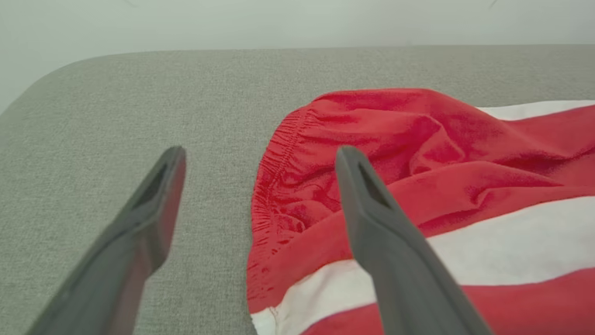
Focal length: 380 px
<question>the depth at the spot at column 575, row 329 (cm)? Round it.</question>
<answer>17</answer>
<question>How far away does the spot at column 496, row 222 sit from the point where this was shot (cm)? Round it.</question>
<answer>19</answer>
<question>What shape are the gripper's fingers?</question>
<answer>They are long and narrow with blunt, rounded tips.</answer>
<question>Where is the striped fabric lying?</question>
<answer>On top of the grey surface</answer>
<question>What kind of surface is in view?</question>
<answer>A flat grey surface with a fine texture</answer>
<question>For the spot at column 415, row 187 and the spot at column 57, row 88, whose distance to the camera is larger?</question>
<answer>spot at column 57, row 88</answer>
